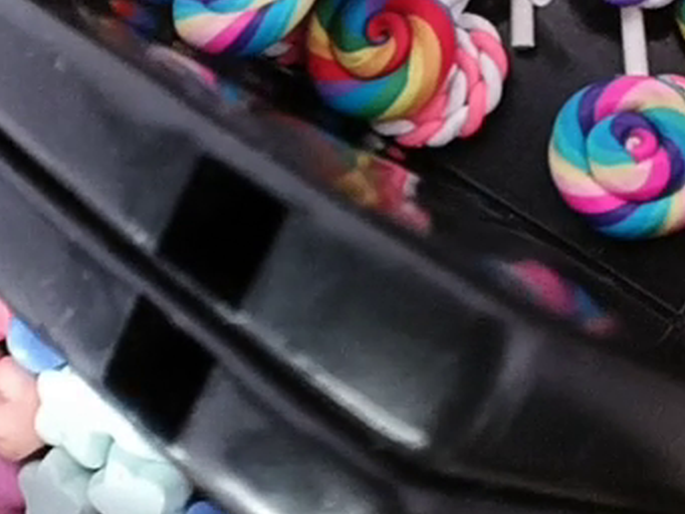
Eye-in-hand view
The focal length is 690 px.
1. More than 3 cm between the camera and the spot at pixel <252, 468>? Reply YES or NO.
YES
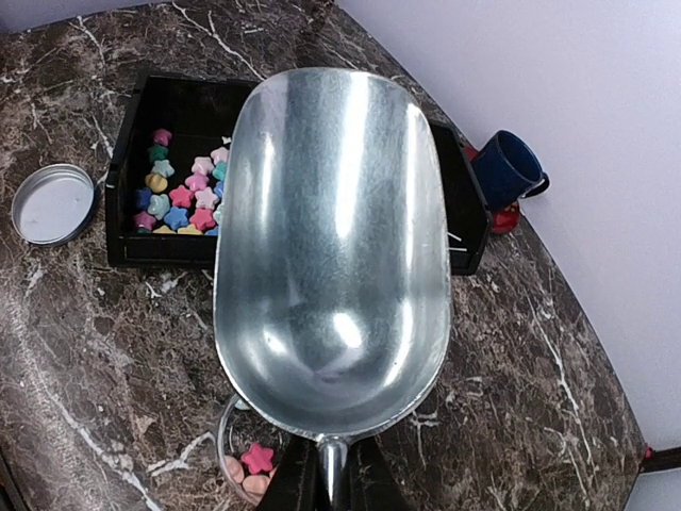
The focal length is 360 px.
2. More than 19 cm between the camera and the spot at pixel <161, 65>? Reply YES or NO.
YES
